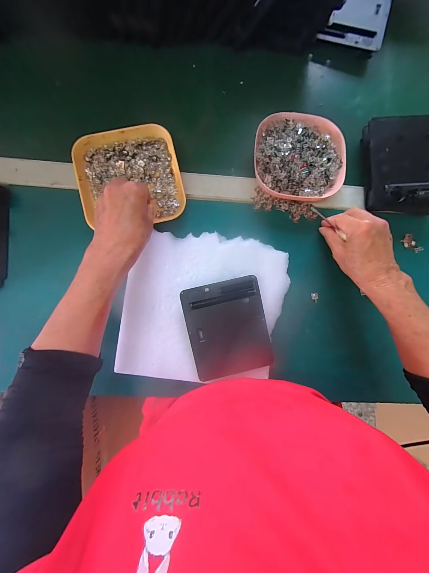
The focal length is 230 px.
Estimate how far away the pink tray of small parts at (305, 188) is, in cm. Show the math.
Edge pixels: (254, 158), (346, 158)
True size ≈ 14.2 cm
Size in the image = 346 − 254 = 92 px
Distance from the camera = focal length × true size ÷ size in the image = 230 × 14.2 ÷ 92 = 35.5 cm
